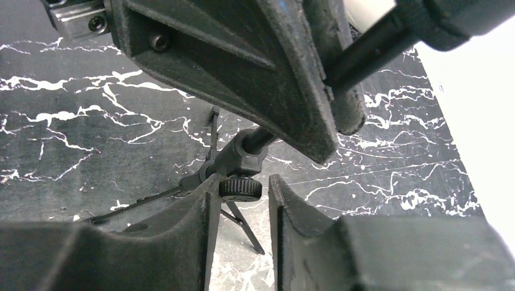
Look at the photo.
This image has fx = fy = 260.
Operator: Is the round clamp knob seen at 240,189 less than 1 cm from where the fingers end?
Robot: No.
